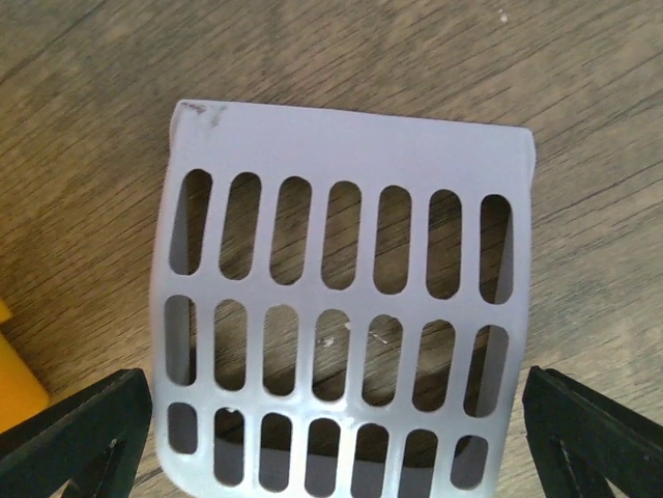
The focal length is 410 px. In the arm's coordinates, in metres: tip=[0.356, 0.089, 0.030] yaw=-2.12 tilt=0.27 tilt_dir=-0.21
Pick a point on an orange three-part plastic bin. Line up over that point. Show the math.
Orange three-part plastic bin: at (24, 398)
Spot straight below the gripper: (336, 395)
Gap right in the picture ≈ -0.088 m
Gap up in the picture ≈ -0.011 m
Picture right, in the arm's axes = (cos(yaw), sin(yaw)) = (cos(-2.12), sin(-2.12)) = (-0.522, -0.853)
Picture up, in the arm's axes = (-sin(yaw), cos(yaw)) = (0.853, -0.522)
Move = gap right × picture right + gap up × picture up = -0.088 × (-0.522, -0.853) + (-0.011) × (0.853, -0.522) = (0.037, 0.081) m
Target = tip + move = (0.356, 0.089) + (0.037, 0.081) = (0.393, 0.170) m
Length of the move = √(0.037² + 0.081²) = 0.089 m
Already lined up (within 0.02 m)? 0.089 ≥ 0.02, so no
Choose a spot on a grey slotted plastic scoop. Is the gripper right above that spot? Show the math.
Grey slotted plastic scoop: at (224, 139)
Spot straight below the gripper: (336, 395)
Gap right in the picture ≈ -0.026 m
Gap up in the picture ≈ 0.058 m
Picture right, in the arm's axes = (cos(yaw), sin(yaw)) = (cos(-2.12), sin(-2.12)) = (-0.522, -0.853)
Picture up, in the arm's axes = (-sin(yaw), cos(yaw)) = (0.853, -0.522)
Move = gap right × picture right + gap up × picture up = -0.026 × (-0.522, -0.853) + 0.058 × (0.853, -0.522) = (0.063, -0.008) m
Target = tip + move = (0.356, 0.089) + (0.063, -0.008) = (0.419, 0.081) m
Length of the move = √(0.063² + (-0.008)²) = 0.064 m
Lined up (within 0.02 m)? 0.064 ≥ 0.02, so no
